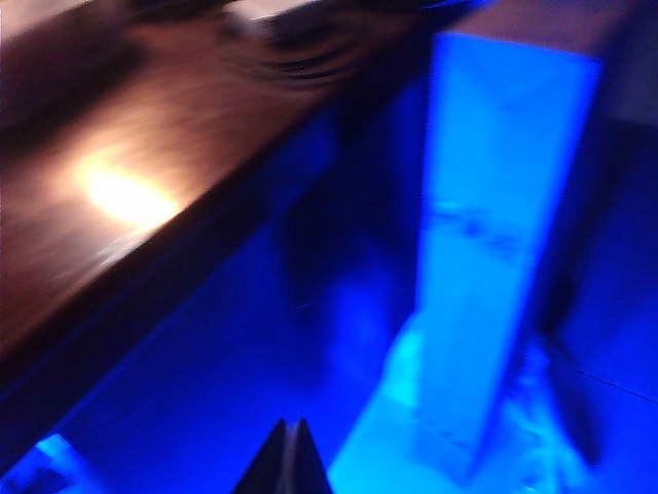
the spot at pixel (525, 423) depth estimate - 90 centimetres
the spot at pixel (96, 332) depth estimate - 26 centimetres
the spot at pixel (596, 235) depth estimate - 131 centimetres
